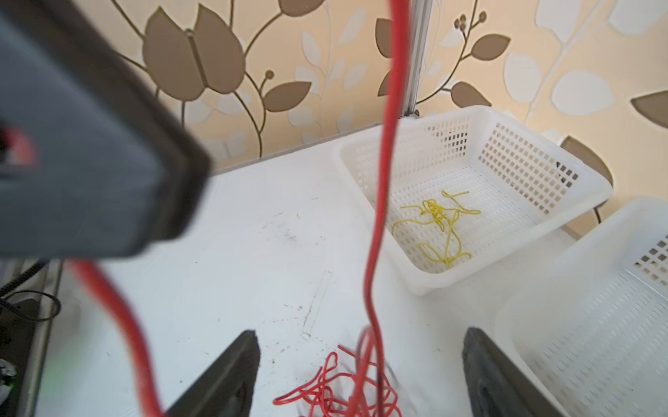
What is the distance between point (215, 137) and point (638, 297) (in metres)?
0.745

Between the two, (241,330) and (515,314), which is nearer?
(515,314)

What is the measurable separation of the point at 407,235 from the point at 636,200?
12.16 inches

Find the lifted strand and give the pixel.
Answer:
(383, 162)

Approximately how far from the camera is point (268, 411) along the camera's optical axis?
0.308 m

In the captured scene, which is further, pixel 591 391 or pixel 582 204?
pixel 582 204

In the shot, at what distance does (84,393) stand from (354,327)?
0.951 feet

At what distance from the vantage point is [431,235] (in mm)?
433

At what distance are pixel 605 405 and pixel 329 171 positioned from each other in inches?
18.96

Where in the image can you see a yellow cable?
(440, 221)

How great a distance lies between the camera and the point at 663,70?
29.1 centimetres

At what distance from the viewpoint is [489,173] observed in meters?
0.517

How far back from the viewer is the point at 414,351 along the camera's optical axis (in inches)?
13.11

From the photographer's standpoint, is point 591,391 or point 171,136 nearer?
point 171,136

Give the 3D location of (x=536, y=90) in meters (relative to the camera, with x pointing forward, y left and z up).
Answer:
(0.432, -0.350, 0.191)

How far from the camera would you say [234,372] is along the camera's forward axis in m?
0.087

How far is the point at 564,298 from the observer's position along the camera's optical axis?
0.320m

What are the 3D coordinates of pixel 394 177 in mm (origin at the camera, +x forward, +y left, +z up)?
(504, -116, 56)

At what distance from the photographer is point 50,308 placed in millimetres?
392
